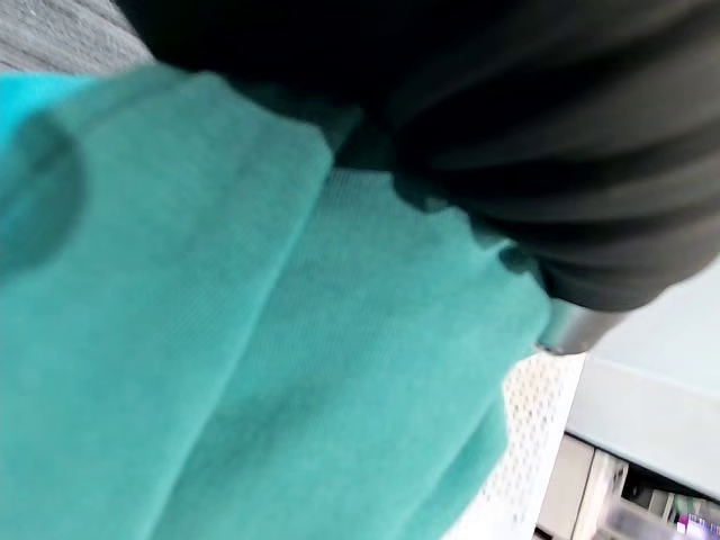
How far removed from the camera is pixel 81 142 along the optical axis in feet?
0.21

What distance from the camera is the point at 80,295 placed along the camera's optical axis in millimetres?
63

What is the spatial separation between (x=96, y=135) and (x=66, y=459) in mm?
59

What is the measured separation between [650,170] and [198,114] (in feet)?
0.28

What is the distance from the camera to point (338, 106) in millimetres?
74

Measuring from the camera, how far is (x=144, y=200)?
66mm

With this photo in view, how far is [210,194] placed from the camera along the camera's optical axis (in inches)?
2.75

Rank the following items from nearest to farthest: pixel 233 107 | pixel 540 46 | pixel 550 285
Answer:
1. pixel 540 46
2. pixel 233 107
3. pixel 550 285

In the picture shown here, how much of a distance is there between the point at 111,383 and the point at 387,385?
5.9 centimetres

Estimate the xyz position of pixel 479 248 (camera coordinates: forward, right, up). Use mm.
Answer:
(89, 29, 9)

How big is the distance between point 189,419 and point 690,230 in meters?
0.11

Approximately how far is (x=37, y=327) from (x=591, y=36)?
100 mm

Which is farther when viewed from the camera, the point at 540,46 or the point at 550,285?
the point at 550,285

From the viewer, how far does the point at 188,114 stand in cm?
6.8

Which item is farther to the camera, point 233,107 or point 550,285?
point 550,285

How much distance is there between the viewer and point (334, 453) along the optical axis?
8.7cm

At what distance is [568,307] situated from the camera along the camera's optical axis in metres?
0.11

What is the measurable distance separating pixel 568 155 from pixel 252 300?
0.07m

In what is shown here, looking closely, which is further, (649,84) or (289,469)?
(289,469)

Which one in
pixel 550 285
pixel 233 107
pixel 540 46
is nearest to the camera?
pixel 540 46

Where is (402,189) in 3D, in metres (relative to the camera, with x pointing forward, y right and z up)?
(0.079, 0.008, 0.021)

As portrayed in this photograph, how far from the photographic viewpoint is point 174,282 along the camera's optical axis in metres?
0.07

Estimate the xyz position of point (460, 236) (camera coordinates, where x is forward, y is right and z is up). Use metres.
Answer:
(0.085, 0.023, 0.011)
